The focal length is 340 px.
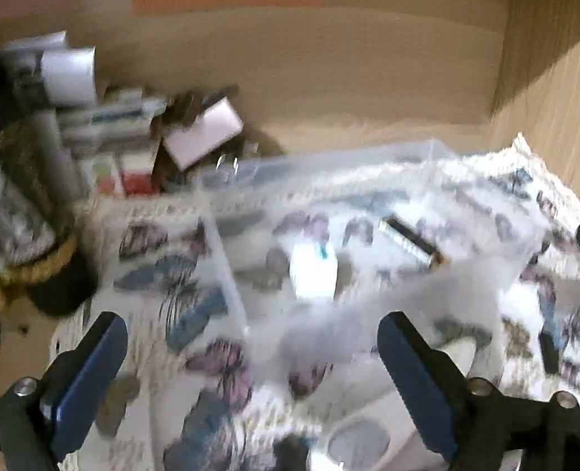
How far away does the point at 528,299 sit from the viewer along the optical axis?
269 mm

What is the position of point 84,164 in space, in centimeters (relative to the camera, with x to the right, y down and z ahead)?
(-16.6, -5.7, 23.8)

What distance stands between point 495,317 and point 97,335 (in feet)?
0.964

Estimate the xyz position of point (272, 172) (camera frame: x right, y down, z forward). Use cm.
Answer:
(-1.5, -5.5, 30.0)

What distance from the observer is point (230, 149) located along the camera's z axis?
34.3 centimetres

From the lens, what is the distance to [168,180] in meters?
0.310

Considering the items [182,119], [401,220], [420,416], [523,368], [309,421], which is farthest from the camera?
[401,220]

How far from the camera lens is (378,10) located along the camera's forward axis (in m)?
0.337

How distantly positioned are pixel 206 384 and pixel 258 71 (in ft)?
1.035

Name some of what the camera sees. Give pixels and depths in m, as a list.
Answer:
- lighter [412,242]: 0.308 m
- box [312,267]: 0.242 m
- white oval gadget [359,446]: 0.154 m

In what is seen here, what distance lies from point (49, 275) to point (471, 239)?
15.47 inches

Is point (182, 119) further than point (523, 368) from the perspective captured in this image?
Yes

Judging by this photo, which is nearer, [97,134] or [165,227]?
[97,134]

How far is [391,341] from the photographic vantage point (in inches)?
4.05

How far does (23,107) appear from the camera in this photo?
16.1cm

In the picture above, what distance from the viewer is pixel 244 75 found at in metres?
0.348

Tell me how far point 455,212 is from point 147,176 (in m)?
0.312

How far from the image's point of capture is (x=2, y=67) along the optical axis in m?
0.139
